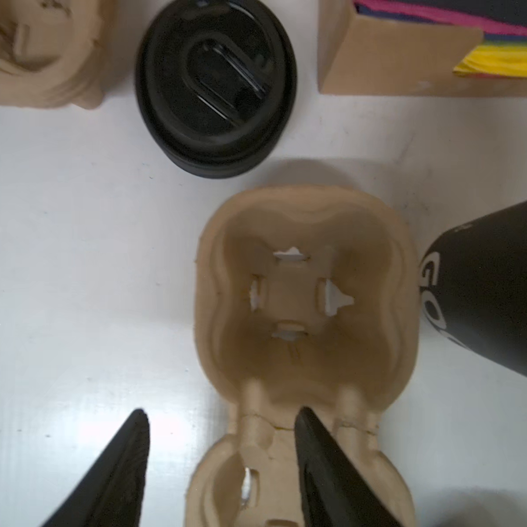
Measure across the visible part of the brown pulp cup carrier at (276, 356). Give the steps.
Actual size ~ 10.1 cm
Endpoints: (198, 355), (415, 358)
Size in the image = sqrt((415 - 198)**2 + (358 - 355)**2) = 217 px
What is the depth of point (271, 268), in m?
0.18
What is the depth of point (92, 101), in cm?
18.7
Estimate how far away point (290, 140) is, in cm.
18.9
